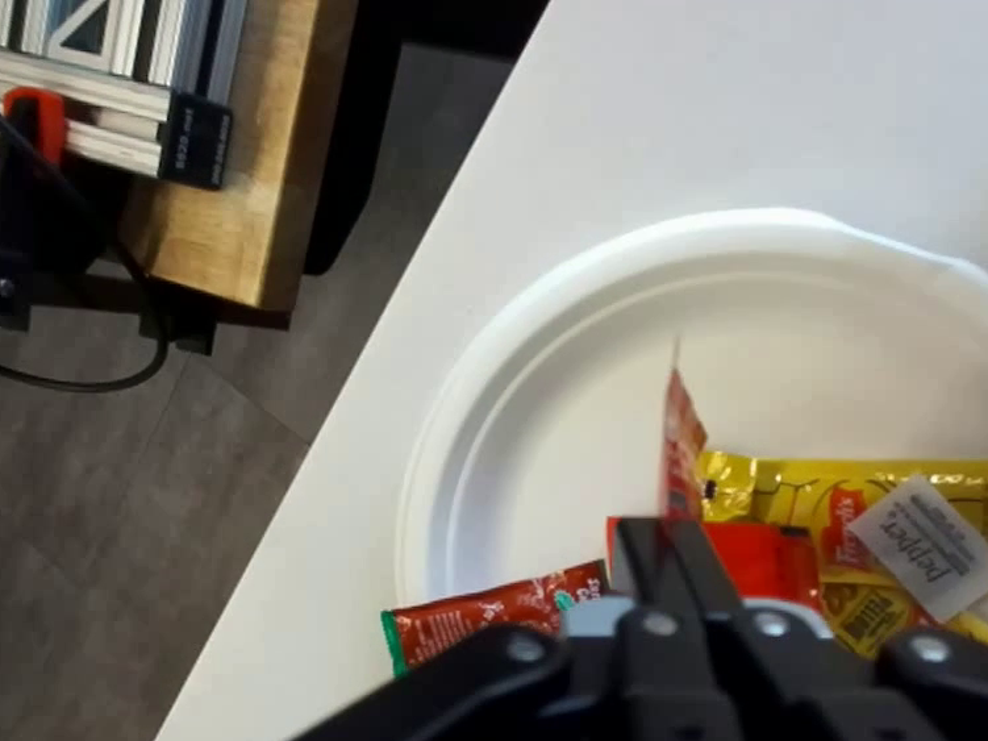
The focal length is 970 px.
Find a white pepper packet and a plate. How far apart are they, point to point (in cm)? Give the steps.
White pepper packet: pixel (929, 548), depth ≈ 27.2 cm
Plate: pixel (542, 382), depth ≈ 31.0 cm
Offset in the image plane ≈ 11.8 cm
Depth offset = 31.0 - 27.2 = 3.8 cm
Straight-line distance = sqrt(offset in the image plane^2 + depth offset^2) = sqrt(11.8^2 + 3.8^2) = 12.4 cm
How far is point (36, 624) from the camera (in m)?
1.675
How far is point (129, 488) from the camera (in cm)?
154.7
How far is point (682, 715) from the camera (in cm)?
10.0
